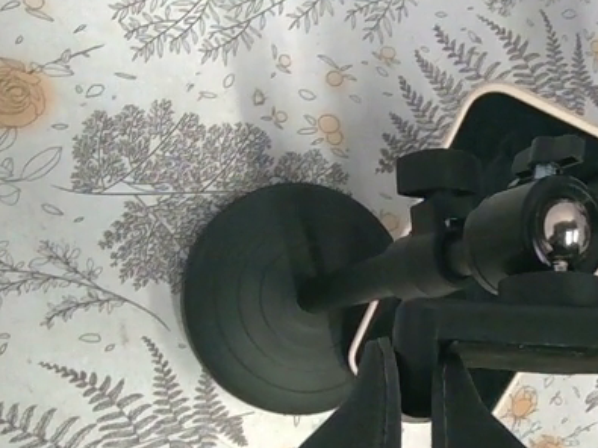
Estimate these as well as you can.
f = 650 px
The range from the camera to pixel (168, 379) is 12.6 inches.
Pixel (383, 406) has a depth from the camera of 4.0 inches.
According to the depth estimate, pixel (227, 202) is 13.1 inches from the camera.
